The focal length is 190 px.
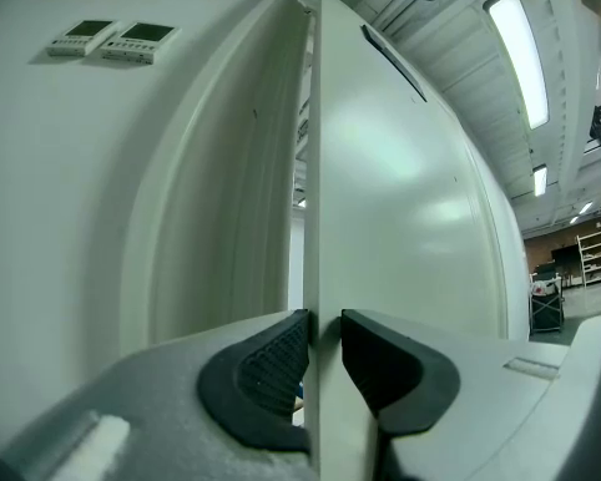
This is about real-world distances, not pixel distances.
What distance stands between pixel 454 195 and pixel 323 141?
0.334 m

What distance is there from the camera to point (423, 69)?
31.75 inches

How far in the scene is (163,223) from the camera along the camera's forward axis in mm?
128

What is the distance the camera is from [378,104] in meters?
0.177

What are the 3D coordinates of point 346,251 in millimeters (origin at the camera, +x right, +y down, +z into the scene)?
(30, 7, 122)

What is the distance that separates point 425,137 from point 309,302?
336 mm

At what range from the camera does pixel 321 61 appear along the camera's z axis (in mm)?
132

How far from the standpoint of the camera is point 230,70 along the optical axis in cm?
17.0

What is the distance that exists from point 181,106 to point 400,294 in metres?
0.266

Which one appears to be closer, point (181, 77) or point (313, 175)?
point (313, 175)

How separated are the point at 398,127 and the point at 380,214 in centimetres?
14.7

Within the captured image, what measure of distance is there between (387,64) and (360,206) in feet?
1.284

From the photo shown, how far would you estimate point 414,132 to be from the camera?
0.226 metres

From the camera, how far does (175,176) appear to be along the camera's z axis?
13.5cm

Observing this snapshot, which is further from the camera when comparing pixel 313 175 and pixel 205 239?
pixel 205 239

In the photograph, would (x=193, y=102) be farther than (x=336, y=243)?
Yes

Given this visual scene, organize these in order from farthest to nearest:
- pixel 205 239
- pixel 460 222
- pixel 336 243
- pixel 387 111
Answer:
pixel 460 222, pixel 387 111, pixel 205 239, pixel 336 243

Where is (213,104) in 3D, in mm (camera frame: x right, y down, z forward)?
(-93, -138, 158)

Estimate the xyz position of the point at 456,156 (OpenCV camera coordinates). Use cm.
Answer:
(46.6, -24.6, 41.6)

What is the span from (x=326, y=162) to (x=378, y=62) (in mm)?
310

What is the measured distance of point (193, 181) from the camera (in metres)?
0.143

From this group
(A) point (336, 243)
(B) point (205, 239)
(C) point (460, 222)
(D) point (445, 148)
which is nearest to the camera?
(A) point (336, 243)

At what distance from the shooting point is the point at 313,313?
10.8 cm
